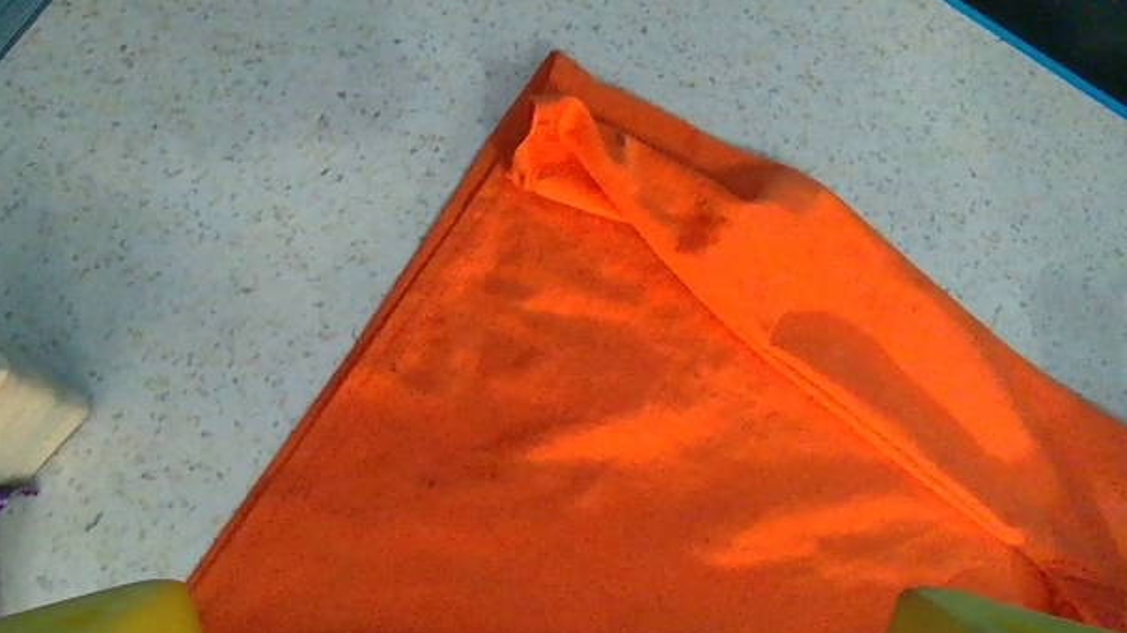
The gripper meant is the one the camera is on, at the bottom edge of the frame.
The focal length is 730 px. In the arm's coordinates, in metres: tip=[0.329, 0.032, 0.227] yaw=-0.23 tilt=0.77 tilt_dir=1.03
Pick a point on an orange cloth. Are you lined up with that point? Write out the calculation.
Orange cloth: pixel (680, 471)
Going straight down, the gripper lands at: (391, 567)
Offset right in the image: about 0.128 m
Offset up in the image: about 0.042 m
Image right, in the arm's axes = (cos(yaw), sin(yaw)) = (cos(-0.23), sin(-0.23)) = (0.974, -0.228)
Image up, in the arm's axes = (-sin(yaw), cos(yaw)) = (0.228, 0.974)
Move = offset right * image right + offset up * image up = 0.128 * (0.974, -0.228) + 0.042 * (0.228, 0.974) = (0.134, 0.012) m
Goal = tip + move = (0.329, 0.032) + (0.134, 0.012) = (0.463, 0.044) m
Distance to move = sqrt(0.134^2 + 0.012^2) = 0.135 m
Lined up (within 0.02 m)? 0.135 >= 0.02, so no
